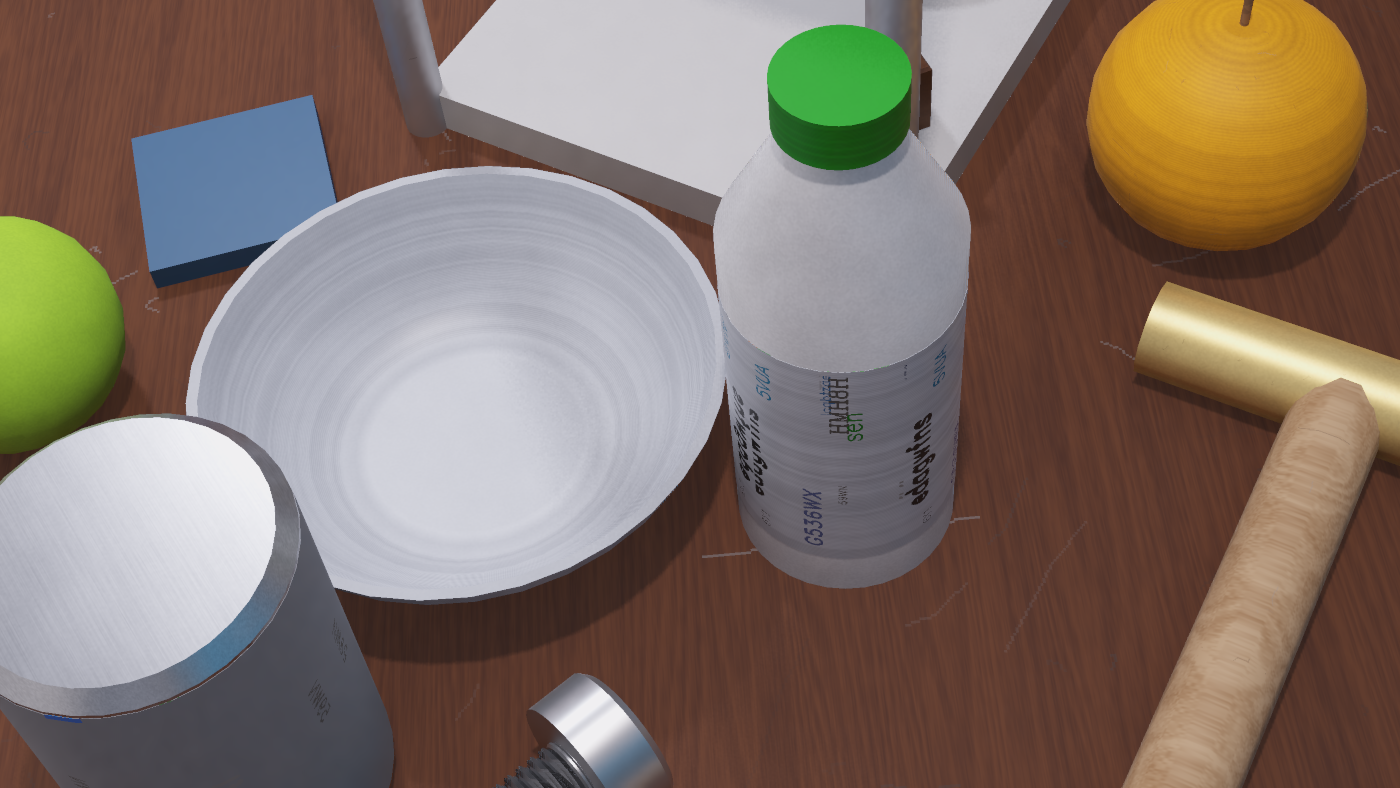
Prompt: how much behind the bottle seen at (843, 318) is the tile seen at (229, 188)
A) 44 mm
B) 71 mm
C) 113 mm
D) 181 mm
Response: D

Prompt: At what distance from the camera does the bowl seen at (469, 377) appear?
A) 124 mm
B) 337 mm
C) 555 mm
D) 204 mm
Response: C

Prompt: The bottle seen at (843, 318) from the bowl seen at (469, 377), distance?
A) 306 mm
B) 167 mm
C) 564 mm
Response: B

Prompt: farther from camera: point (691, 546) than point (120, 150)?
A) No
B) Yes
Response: A

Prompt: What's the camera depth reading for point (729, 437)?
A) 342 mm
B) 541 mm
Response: B

